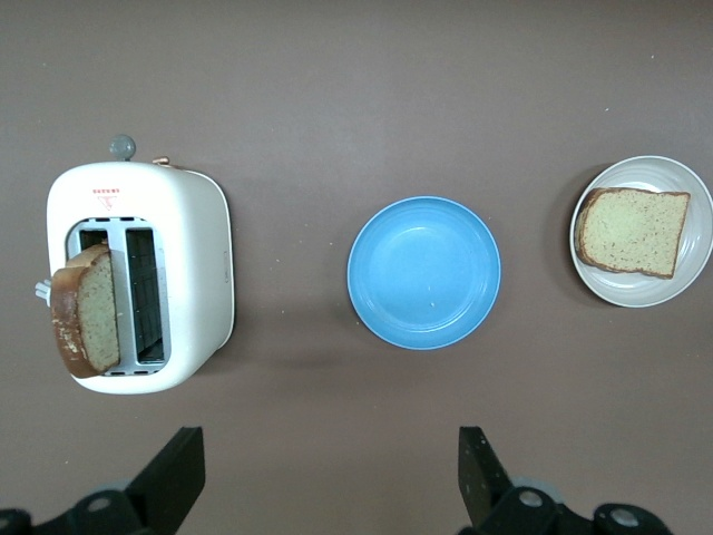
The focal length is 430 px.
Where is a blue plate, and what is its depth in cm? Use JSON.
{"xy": [423, 273], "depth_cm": 57.1}
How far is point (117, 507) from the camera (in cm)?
10.2
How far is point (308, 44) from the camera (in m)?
0.531
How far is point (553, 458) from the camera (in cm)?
62.3
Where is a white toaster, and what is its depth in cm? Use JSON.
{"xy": [203, 256], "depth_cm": 43.7}
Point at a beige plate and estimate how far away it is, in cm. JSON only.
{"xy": [637, 298], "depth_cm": 57.8}
